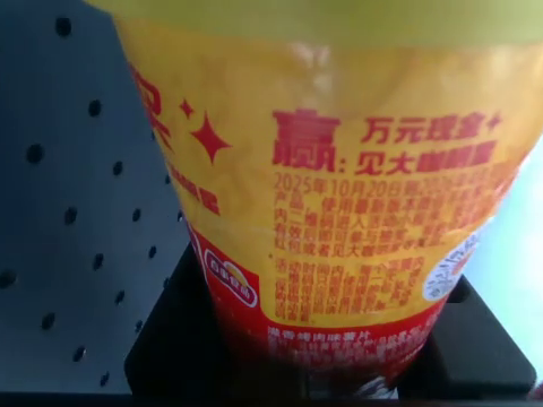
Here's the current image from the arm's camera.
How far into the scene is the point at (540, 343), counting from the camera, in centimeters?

The point at (540, 343) appears at a camera distance of 25.5 centimeters.

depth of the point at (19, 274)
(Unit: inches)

The point at (19, 274) sits 4.0 inches from the camera.

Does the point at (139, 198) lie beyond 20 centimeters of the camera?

no

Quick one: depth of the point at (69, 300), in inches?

The point at (69, 300) lies at roughly 4.7 inches from the camera.

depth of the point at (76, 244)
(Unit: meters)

In this image, the depth of the point at (76, 244) is roughly 0.118 meters.

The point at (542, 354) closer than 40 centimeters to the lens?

yes

